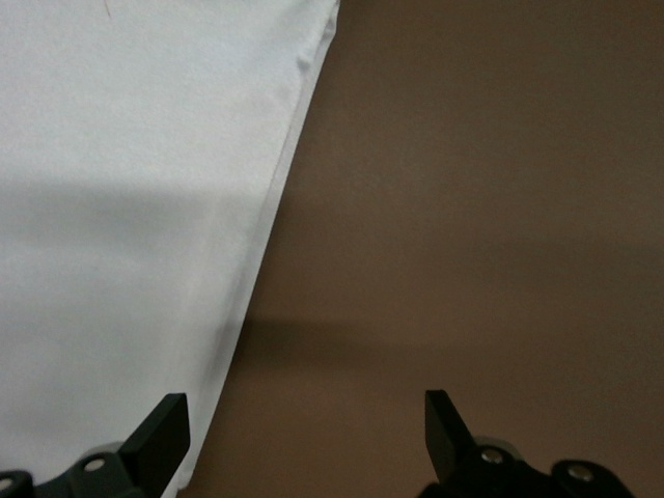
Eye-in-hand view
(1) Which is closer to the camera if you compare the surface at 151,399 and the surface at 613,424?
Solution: surface at 151,399
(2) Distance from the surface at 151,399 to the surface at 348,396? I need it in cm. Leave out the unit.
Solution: 11
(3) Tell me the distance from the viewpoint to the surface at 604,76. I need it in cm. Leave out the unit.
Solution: 24
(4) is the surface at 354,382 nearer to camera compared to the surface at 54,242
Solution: Nope
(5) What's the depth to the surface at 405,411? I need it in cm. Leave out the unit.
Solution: 25
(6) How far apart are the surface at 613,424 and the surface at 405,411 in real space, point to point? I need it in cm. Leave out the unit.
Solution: 15
